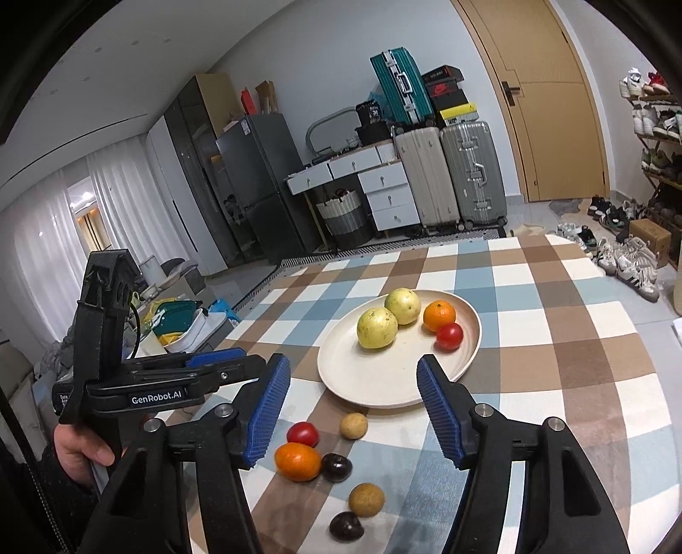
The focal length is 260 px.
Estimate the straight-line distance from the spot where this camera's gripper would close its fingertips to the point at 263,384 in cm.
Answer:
5.1

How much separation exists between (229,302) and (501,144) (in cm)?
286.3

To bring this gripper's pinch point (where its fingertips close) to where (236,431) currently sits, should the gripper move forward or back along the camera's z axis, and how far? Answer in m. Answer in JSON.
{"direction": "back", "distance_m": 0.060}

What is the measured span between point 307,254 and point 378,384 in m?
2.289

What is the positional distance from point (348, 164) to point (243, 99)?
1498mm

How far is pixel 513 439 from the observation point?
62 mm

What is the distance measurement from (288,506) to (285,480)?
29 mm

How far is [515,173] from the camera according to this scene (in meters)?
1.806

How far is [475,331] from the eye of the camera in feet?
0.838

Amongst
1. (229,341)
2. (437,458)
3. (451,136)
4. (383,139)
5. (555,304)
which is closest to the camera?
(437,458)

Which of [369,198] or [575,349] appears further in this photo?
[369,198]

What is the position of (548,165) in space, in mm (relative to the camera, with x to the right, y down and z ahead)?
(1716, -1142, 1606)

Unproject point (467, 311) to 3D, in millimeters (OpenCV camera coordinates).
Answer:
(131, 19, 281)

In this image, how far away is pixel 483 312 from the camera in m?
0.300

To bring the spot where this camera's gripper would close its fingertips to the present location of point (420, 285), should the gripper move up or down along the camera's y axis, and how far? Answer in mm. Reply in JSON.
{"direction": "up", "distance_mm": 52}

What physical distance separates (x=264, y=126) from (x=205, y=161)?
2.748 ft

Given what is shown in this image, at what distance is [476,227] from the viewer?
1.750 meters

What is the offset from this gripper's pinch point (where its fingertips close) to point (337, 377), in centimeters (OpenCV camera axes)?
(-1.9, 5.4, 14.9)

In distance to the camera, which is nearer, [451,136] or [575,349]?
[575,349]

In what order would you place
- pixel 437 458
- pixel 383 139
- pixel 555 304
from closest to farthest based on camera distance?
pixel 437 458 < pixel 555 304 < pixel 383 139

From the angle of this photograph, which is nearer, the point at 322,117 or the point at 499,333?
the point at 499,333

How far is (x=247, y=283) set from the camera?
253.4 cm

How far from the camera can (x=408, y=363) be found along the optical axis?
0.889 ft

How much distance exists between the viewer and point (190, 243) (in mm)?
2968

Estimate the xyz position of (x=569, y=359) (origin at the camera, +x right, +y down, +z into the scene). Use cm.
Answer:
(21.2, 6.3, 18.6)

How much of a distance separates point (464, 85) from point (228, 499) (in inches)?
102.19

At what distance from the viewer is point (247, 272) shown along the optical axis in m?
2.842
